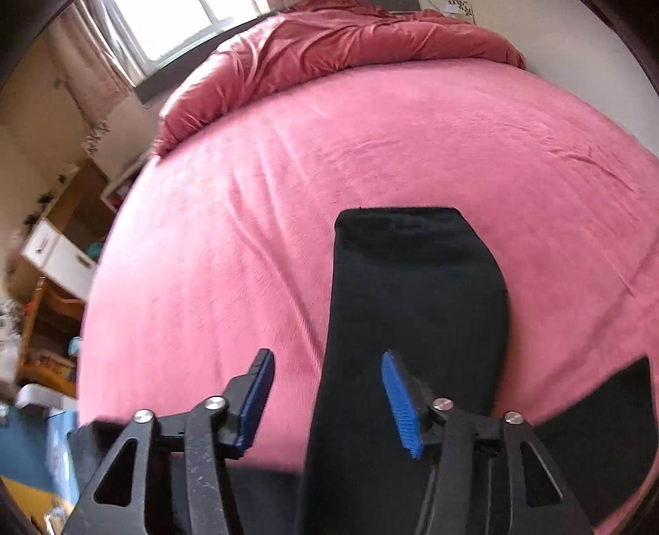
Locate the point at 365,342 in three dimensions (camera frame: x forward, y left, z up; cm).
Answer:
(16.0, -2.6, -3.6)

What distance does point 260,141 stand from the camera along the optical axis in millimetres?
419

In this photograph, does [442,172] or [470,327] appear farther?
[442,172]

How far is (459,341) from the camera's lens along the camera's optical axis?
0.453 ft

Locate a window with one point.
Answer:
(174, 24)

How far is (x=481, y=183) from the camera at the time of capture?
22.4 cm

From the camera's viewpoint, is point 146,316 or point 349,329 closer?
point 349,329

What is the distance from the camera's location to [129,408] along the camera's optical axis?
0.668 feet

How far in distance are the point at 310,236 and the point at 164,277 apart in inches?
8.35

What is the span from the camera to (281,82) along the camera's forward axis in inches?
24.86

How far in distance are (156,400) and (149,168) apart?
86.0 centimetres

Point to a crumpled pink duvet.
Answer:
[350, 37]

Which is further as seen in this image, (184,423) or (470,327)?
(470,327)

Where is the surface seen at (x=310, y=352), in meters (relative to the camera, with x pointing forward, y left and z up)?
(0.186, 0.011, -0.049)

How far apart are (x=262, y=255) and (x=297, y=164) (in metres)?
0.161

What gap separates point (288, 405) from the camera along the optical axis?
170 millimetres

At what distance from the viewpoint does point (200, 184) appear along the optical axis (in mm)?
401

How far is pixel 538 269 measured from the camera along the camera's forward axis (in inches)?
6.40

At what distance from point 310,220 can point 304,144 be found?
186 millimetres
